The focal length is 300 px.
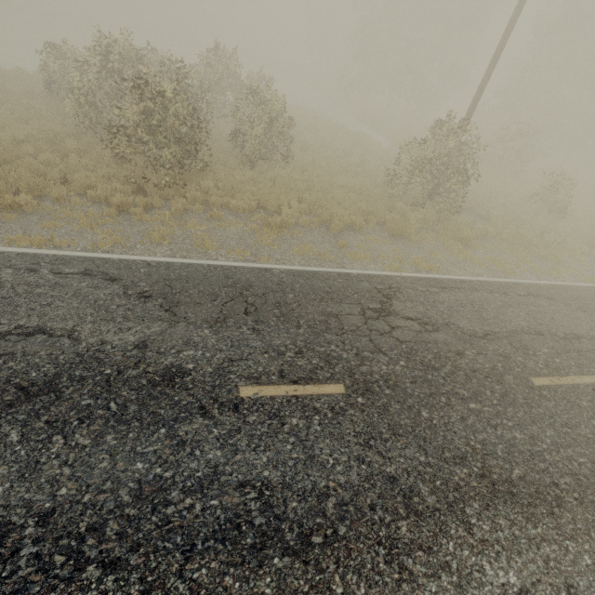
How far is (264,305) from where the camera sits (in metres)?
6.37

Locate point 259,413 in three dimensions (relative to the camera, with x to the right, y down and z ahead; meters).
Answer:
(-0.57, 1.76, 4.52)

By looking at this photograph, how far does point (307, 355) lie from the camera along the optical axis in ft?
18.1

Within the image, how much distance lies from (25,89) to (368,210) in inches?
741

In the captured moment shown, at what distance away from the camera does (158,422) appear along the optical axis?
13.6 ft

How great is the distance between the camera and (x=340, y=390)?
507cm

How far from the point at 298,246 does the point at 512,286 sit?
6599 millimetres

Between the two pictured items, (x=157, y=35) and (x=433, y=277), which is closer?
(x=433, y=277)

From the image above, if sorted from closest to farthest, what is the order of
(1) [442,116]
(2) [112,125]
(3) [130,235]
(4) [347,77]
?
1. (3) [130,235]
2. (2) [112,125]
3. (4) [347,77]
4. (1) [442,116]

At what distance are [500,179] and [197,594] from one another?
2325cm

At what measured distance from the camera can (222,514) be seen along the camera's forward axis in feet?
11.6

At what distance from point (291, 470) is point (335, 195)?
10.1 metres

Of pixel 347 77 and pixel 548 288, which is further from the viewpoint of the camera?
pixel 347 77

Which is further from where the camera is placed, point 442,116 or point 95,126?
point 442,116

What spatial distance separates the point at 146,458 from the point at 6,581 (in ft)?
4.74

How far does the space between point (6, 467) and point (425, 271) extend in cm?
956

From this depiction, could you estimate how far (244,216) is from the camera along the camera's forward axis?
31.9 ft

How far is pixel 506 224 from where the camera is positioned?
13.2m

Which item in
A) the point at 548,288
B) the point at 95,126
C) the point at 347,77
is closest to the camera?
the point at 548,288

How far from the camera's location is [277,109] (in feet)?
40.7

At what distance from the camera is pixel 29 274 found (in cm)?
586

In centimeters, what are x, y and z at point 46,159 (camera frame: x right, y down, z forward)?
(-817, -448, 966)
